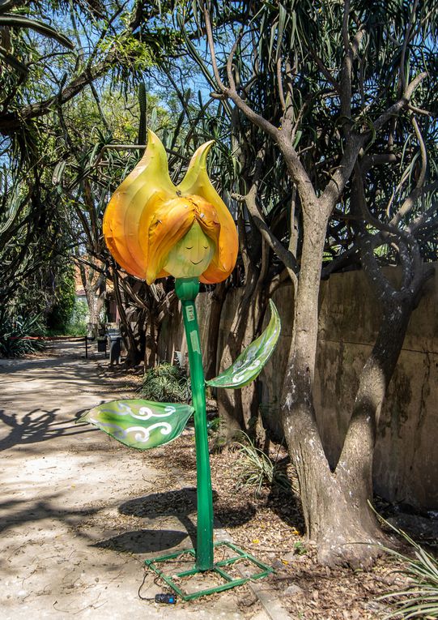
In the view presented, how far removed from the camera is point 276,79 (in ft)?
20.0

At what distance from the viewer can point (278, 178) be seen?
20.3 feet

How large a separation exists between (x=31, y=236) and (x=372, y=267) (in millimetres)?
6189

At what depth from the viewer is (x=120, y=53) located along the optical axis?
8344 millimetres

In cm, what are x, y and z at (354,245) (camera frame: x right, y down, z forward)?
(144, -68, 567)

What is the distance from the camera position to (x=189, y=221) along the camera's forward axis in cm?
345

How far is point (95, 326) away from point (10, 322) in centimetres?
468

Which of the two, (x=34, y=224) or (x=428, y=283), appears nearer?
(x=428, y=283)

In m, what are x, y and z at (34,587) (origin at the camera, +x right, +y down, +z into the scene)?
(-1.19, 1.80, 3.45)

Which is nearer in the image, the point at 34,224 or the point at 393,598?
the point at 393,598

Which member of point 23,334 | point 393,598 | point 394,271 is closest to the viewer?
point 393,598

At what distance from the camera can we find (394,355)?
4.06m

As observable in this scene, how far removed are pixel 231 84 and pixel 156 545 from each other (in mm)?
4440

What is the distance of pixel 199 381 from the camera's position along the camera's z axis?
12.0 feet

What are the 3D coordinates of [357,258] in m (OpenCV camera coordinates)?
(1.52, -0.56, 5.87)

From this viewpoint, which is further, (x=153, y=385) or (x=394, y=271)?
(x=153, y=385)

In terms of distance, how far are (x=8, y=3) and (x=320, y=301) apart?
407cm

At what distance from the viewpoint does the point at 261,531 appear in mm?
4324

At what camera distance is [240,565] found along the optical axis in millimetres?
3748

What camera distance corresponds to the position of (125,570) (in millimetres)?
3697

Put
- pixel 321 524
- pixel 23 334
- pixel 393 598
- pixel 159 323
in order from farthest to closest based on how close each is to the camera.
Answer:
pixel 23 334, pixel 159 323, pixel 321 524, pixel 393 598

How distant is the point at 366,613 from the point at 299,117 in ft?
14.5

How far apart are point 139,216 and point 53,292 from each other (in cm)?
2435
